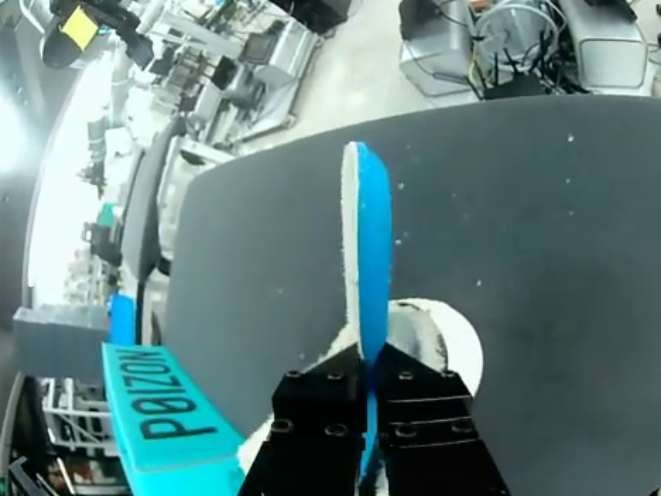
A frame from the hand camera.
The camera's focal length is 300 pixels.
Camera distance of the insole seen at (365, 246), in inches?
3in.
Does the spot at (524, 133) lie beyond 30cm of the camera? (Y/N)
N.
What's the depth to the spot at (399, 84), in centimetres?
120cm.
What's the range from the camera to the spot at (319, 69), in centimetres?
168cm.
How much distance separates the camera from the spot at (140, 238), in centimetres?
107cm.
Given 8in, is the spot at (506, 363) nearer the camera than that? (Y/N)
Y.
